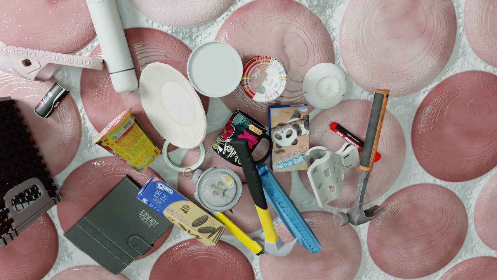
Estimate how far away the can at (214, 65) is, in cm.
70.3
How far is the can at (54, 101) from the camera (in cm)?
74.7
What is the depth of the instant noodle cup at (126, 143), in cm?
75.8
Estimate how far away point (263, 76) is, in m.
0.686
